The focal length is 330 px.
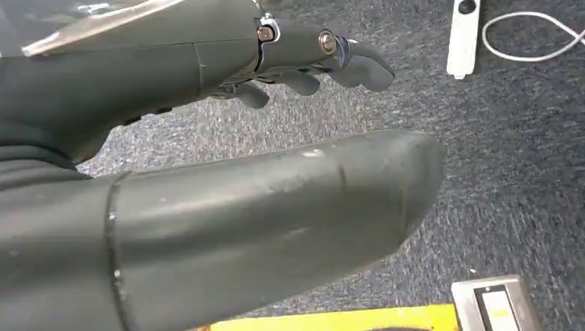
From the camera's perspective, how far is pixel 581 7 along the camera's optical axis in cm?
71.2

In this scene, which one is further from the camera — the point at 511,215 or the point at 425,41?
the point at 425,41

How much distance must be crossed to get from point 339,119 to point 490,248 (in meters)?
0.433

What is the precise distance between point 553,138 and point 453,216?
0.841 feet

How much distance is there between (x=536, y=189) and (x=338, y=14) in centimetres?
68.2

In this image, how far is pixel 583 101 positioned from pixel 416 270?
488 mm

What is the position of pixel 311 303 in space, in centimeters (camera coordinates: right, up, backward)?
(4.0, -29.2, -68.9)

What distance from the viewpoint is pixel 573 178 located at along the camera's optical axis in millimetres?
600

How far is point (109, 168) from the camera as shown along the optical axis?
3.386 feet

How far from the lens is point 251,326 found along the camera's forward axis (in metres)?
0.713

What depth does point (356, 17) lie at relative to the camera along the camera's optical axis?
3.012ft

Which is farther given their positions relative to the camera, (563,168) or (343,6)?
(343,6)

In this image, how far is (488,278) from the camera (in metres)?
0.591

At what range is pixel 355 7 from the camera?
3.062ft

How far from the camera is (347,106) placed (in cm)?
82.5

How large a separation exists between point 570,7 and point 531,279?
626 millimetres

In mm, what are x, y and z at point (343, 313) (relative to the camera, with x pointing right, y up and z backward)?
(104, -302, -657)

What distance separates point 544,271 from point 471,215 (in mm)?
148

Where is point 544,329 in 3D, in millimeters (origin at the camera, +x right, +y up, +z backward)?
(429, -279, -539)

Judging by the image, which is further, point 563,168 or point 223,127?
point 223,127

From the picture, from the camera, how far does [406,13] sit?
2.845 ft
